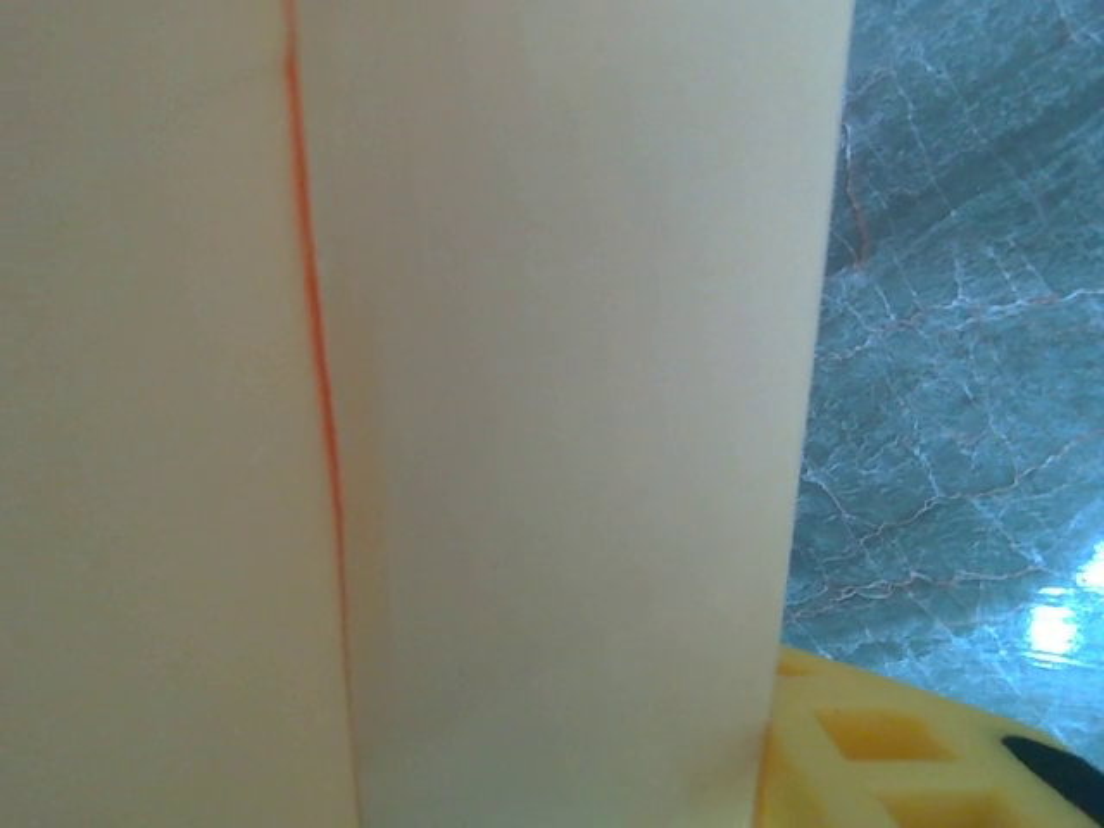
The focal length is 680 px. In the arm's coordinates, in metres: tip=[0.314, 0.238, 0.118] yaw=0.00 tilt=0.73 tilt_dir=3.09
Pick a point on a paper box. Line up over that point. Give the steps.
Paper box: pixel (552, 414)
Going straight down, the gripper lands at: (841, 427)
Error right in the image ≈ 0.014 m, ignoring height (the point only appears left of the landing spot because of the viewpoint)
Error up in the image ≈ 0.047 m
Image right, in the arm's axes = (cos(yaw), sin(yaw)) = (cos(0.00), sin(0.00)) = (1.000, 0.000)
Image up, in the arm's axes = (-sin(yaw), cos(yaw)) = (0.000, 1.000)
Move = error right · image right + error up · image up = 0.014 · (1.000, 0.000) + 0.047 · (0.000, 1.000) = (0.014, 0.047) m
Target = tip + move = (0.314, 0.238) + (0.014, 0.047) = (0.328, 0.285) m
Distance to move = √(0.014² + 0.047²) = 0.049 m
Already lined up (within 0.02 m)? 0.049 ≥ 0.02, so no
